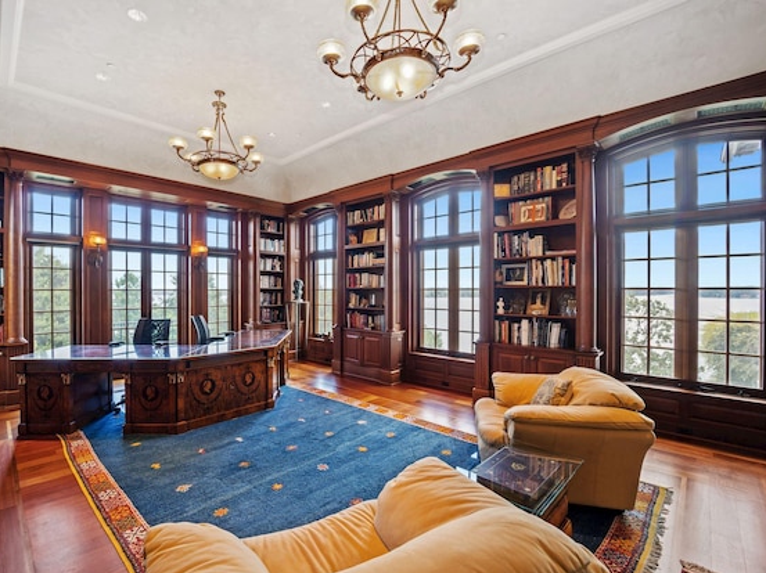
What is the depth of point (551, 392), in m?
2.973
